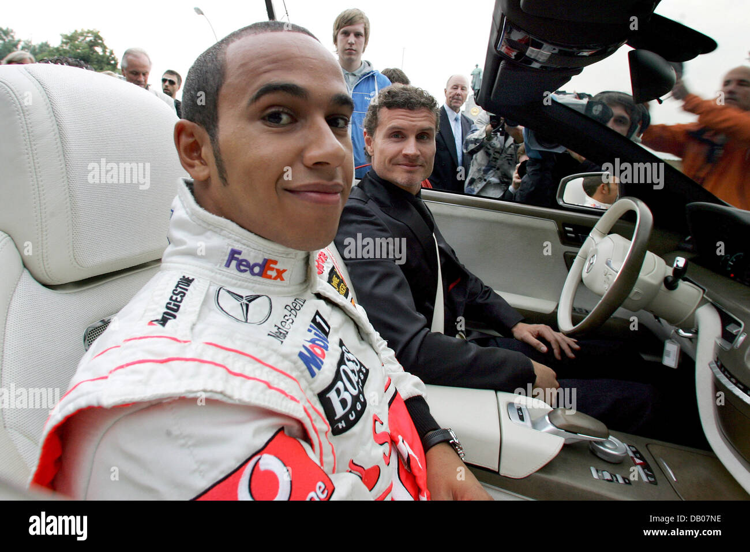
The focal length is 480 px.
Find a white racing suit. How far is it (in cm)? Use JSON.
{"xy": [236, 383], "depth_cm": 53.0}
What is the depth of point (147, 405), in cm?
50.1
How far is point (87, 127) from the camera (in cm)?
73.0
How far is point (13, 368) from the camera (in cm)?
61.8
